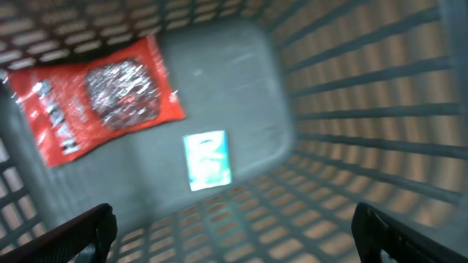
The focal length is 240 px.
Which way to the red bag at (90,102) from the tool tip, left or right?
Measured against the claw, the red bag at (90,102) lies left.
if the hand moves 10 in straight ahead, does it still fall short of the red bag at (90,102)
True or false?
False
